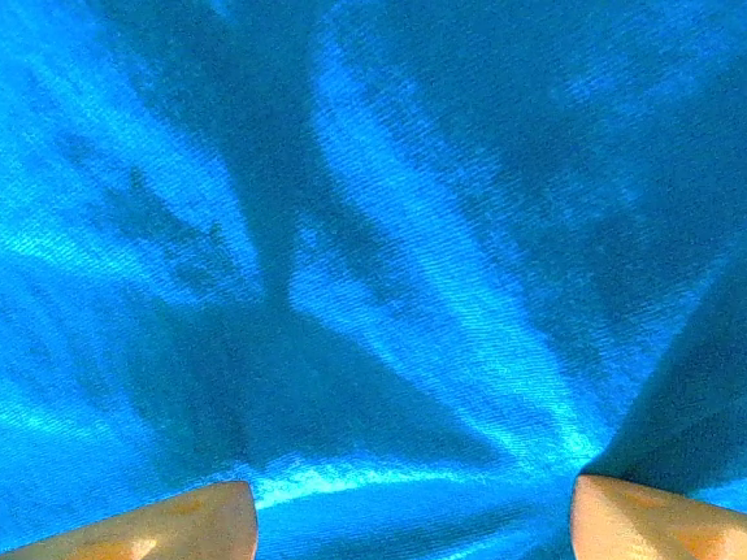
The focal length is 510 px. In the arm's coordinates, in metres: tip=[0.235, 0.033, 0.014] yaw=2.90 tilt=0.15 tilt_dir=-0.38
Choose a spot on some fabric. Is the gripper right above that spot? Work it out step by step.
Fabric: at (408, 263)
Where the gripper would land: (417, 487)
Error right in the picture: about -0.001 m
Error up in the picture: about 0.045 m
Picture right, in the arm's axes = (cos(yaw), sin(yaw)) = (cos(2.90), sin(2.90)) = (-0.971, 0.239)
Picture up, in the arm's axes = (-sin(yaw), cos(yaw)) = (-0.239, -0.971)
Move = error right * picture right + error up * picture up = -0.001 * (-0.971, 0.239) + 0.045 * (-0.239, -0.971) = (-0.010, -0.044) m
New position = tip + move = (0.235, 0.033) + (-0.010, -0.044) = (0.225, -0.011) m
Distance to move = sqrt((-0.010)^2 + (-0.044)^2) = 0.045 m
Lined up (within 0.02 m)? 0.045 >= 0.02, so no
